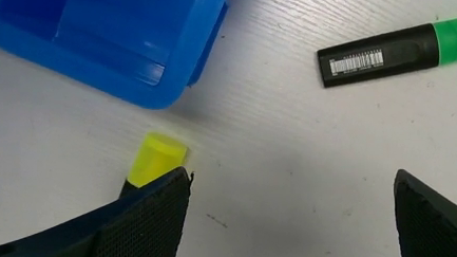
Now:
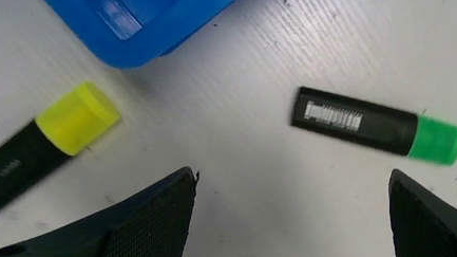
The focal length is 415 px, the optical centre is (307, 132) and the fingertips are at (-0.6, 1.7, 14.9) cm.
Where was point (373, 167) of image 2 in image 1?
[414, 89]
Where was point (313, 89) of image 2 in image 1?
[329, 47]
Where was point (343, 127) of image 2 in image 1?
[370, 67]
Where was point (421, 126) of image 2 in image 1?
[440, 32]
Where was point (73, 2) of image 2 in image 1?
[107, 77]
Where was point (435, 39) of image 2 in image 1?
out of view
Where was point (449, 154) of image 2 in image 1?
out of view
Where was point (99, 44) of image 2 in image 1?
[139, 97]
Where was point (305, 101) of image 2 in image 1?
[326, 61]
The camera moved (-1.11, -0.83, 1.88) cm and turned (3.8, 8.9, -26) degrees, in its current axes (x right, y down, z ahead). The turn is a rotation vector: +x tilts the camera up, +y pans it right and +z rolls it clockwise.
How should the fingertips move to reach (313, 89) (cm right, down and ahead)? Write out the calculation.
In image 1: (329, 47)
Lens distortion: small
Corrected for the turn = (329, 47) rotated by (-3.8, -8.9, 26) degrees = (295, 78)
Parallax in x = 295 - 313 = -18 px
Pixels from centre = 295 - 307 = -12 px
Depth = (focal length × move right - pixels from centre × move ahead) / parallax = (415 × (-1.11) - (-12) × 1.88) / (-18) = (-460.65 - (-22.56)) / (-18) = -438.09 / (-18) = 24.3 cm
Right of the camera = (x - centre x) × depth / focal length = (313 - 307) × 24.3 / 415 = 0.4 cm
Down from the camera = (y - centre y) × depth / focal length = (89 - 132) × 24.3 / 415 = -2.5 cm
From the fingertips = (right, down, depth) - fingertips = (0.4, -2.5, 24.3) - (-0.6, 1.7, 14.9) = (1.0, -4.2, 9.4) cm
Would the fingertips close on that exact spot? no
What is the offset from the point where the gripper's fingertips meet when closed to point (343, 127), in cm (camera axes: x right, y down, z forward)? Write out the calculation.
In image 1: (370, 67)
Lens distortion: small
Corrected for the turn = (370, 67) rotated by (-3.8, -8.9, 26) degrees = (322, 114)
Parallax in x = 322 - 343 = -21 px
Pixels from centre = 322 - 307 = 15 px
Depth = (focal length × move right - pixels from centre × move ahead) / parallax = (415 × (-1.11) - 15 × 1.88) / (-21) = (-460.65 - 28.2) / (-21) = -488.85 / (-21) = 23.3 cm
Right of the camera = (x - centre x) × depth / focal length = (343 - 307) × 23.3 / 415 = 2.0 cm
Down from the camera = (y - centre y) × depth / focal length = (127 - 132) × 23.3 / 415 = -0.3 cm
From the fingertips = (right, down, depth) - fingertips = (2.0, -0.3, 23.3) - (-0.6, 1.7, 14.9) = (2.6, -2.0, 8.4) cm
Would the fingertips close on that exact spot? no
